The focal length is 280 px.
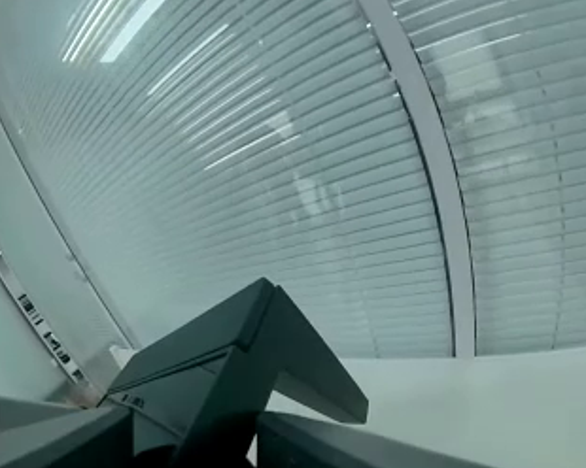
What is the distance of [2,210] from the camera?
988mm

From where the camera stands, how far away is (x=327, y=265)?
54.8cm

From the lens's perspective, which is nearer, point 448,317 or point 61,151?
point 448,317

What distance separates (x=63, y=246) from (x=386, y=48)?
3.768 ft

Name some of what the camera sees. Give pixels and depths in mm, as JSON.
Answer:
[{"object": "telephone", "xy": [231, 359], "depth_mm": 92}]

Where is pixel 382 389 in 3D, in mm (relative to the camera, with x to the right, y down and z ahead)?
(169, 261, 465)

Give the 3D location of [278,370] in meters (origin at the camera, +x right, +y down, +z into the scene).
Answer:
(-0.004, 0.053, 0.104)

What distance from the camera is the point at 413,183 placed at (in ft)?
1.46

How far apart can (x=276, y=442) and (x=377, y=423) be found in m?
0.43

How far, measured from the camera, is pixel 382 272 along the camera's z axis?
51.5 centimetres

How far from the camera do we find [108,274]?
0.84 metres

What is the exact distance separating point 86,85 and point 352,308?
789 mm

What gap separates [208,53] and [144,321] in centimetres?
85.1

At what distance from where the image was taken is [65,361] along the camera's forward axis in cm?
225.2

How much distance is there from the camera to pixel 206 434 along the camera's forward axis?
78 mm

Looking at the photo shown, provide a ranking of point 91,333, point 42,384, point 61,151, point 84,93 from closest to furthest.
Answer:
point 84,93 → point 61,151 → point 91,333 → point 42,384

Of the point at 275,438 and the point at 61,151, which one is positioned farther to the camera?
the point at 61,151

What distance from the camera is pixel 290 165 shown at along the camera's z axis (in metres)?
0.49
